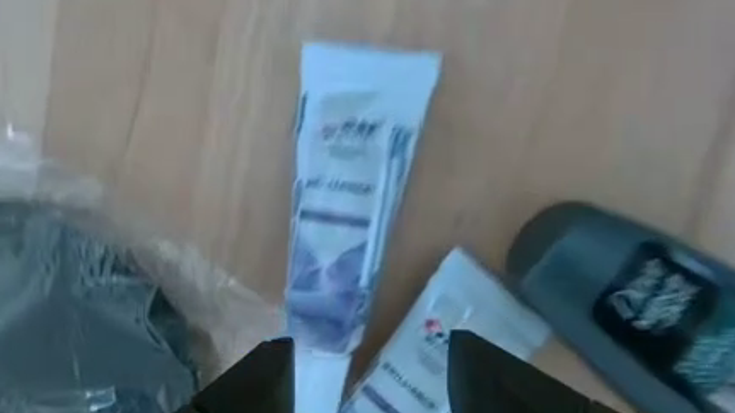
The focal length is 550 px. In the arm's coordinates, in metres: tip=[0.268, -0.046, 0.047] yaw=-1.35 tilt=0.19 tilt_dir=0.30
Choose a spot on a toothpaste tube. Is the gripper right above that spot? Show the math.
Toothpaste tube: at (367, 86)
Spot straight below the gripper: (358, 305)
Gap right in the image ≈ 0.002 m
Gap up in the image ≈ 0.056 m
Image right, in the arm's axes = (cos(yaw), sin(yaw)) = (cos(-1.35), sin(-1.35)) = (0.219, -0.976)
Image up, in the arm's axes = (-sin(yaw), cos(yaw)) = (0.976, 0.219)
Move = gap right × image right + gap up × image up = 0.002 × (0.219, -0.976) + 0.056 × (0.976, 0.219) = (0.055, 0.010) m
Target = tip + move = (0.268, -0.046) + (0.055, 0.010) = (0.323, -0.036) m
Length of the move = √(0.055² + 0.010²) = 0.056 m
Lined up (within 0.02 m)? 0.056 ≥ 0.02, so no
